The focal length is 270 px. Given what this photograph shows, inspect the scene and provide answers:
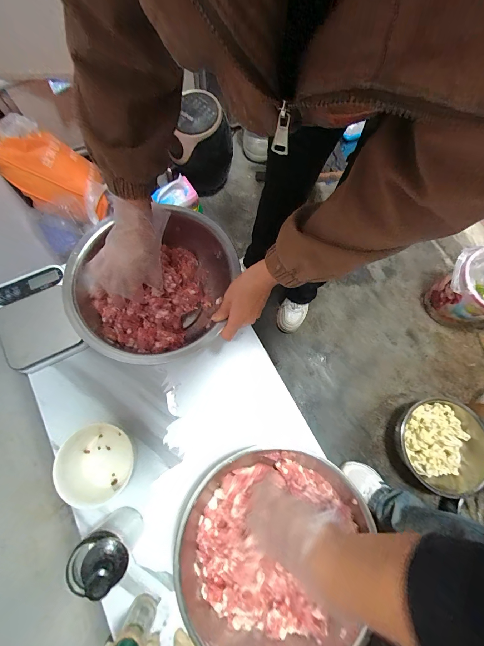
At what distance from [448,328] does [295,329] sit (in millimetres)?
565

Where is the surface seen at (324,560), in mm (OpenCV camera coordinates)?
(75, 217, 251)

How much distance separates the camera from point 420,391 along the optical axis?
956mm

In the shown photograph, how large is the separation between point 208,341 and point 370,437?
0.770 m

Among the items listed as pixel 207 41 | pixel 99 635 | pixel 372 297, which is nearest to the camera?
pixel 207 41

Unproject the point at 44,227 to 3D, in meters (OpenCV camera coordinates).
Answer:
(-0.630, -0.304, 0.879)

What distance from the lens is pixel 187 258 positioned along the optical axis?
0.537 m

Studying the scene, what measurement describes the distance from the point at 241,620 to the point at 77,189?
1.187m

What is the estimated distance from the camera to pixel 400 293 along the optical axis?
1052 mm

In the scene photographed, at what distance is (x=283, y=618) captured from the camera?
36.7 centimetres

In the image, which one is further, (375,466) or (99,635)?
(375,466)

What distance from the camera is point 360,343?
100.4 centimetres

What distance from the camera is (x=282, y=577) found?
39.0 centimetres

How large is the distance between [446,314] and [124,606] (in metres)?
1.130

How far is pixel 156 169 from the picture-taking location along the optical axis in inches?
15.01

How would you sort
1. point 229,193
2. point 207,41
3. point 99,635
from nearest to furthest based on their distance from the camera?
point 207,41 < point 99,635 < point 229,193

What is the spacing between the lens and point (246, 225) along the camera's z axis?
115.1cm

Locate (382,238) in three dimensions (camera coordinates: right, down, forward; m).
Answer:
(0.141, -0.085, 0.275)

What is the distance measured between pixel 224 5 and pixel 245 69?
0.091ft

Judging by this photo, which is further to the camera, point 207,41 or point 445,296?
point 445,296

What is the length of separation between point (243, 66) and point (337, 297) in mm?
950

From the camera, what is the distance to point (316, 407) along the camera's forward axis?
0.922 m

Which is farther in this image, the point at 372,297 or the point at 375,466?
the point at 372,297
